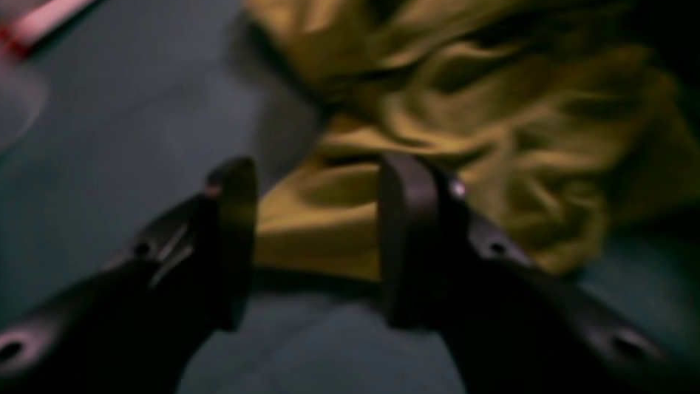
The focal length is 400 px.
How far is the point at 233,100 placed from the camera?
1.028ft

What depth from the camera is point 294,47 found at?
28.7 centimetres

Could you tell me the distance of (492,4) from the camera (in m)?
0.252

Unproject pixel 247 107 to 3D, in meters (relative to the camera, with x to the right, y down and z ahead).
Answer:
(-0.078, -0.068, 0.308)

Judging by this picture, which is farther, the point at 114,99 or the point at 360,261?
the point at 114,99

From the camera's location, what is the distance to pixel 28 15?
38.9cm

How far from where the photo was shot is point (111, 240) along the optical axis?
0.877 feet

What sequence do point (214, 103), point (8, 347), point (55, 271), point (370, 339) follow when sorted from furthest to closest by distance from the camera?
1. point (214, 103)
2. point (55, 271)
3. point (370, 339)
4. point (8, 347)

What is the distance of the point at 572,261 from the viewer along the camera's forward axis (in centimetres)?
21.9

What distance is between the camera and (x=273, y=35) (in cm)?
31.1

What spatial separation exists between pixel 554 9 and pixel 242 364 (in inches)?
11.01

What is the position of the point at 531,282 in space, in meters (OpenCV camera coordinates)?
(0.031, 0.015, 0.070)

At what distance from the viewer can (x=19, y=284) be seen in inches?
10.22

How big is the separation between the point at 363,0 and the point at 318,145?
9.4 cm

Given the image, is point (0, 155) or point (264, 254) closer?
point (264, 254)

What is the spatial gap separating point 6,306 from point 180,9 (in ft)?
0.935

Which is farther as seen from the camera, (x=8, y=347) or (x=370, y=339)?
(x=370, y=339)

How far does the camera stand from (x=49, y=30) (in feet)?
1.225

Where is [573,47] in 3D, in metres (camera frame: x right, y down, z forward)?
(0.135, -0.090, 0.255)

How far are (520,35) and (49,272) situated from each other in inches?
13.63

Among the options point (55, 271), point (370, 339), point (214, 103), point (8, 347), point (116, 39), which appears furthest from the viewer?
point (116, 39)

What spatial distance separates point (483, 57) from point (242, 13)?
0.218 meters

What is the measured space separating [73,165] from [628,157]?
376 millimetres
